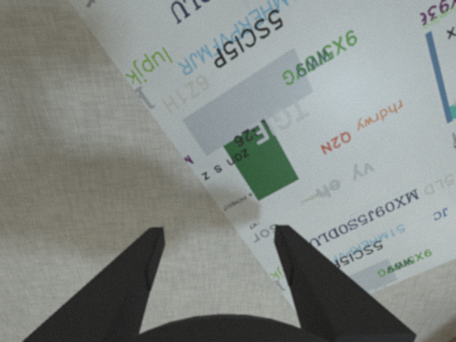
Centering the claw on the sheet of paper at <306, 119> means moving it 51 millimetres right and 62 millimetres up.
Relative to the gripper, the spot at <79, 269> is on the left.
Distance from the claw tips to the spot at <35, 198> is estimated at 121 millimetres.
